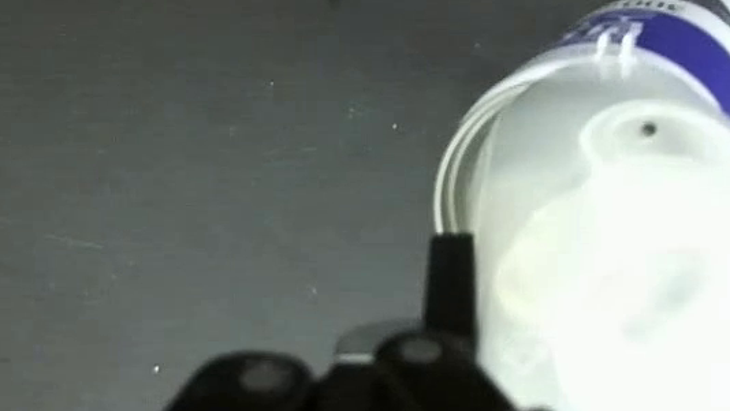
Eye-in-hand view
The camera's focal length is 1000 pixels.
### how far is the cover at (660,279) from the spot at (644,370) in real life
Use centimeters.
As the crow flies, the spot at (644,370) to the cover at (660,279) is 1.4cm.

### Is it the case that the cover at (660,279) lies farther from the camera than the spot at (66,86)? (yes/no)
No.

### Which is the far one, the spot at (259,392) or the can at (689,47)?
Measured from the camera, the farther of the spot at (259,392) and the can at (689,47) is the can at (689,47).

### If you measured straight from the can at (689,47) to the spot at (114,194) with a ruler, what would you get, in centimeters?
Straight-line distance, the can at (689,47) to the spot at (114,194): 31.7cm.

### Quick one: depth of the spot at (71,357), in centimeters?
Along the camera's viewing axis, the spot at (71,357) is 52.8cm out.

